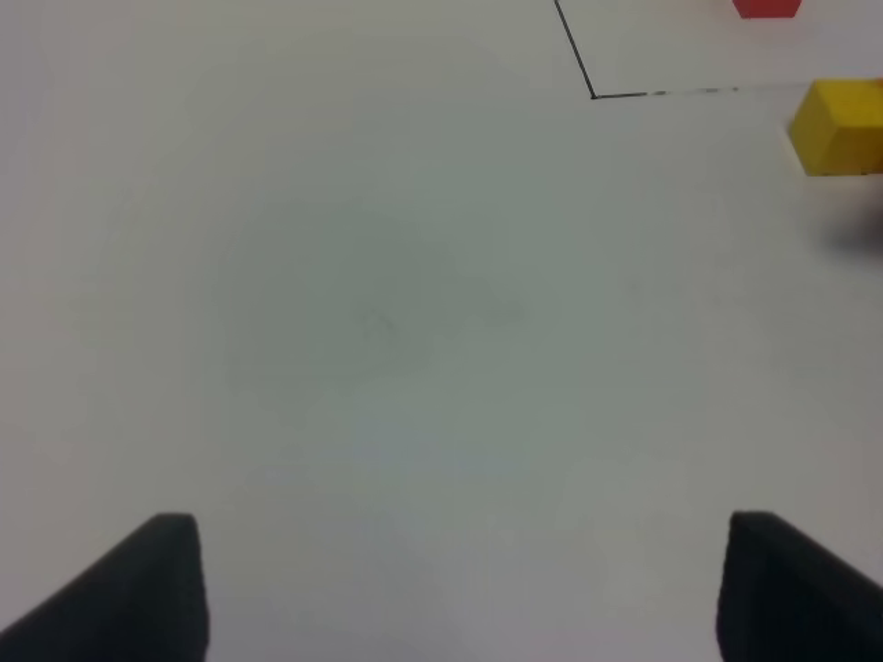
Identify whether the yellow block is left or right of the gripper in the image.

Right

how far forward along the approach axis is the yellow block relative to the finger tips

36.9 centimeters

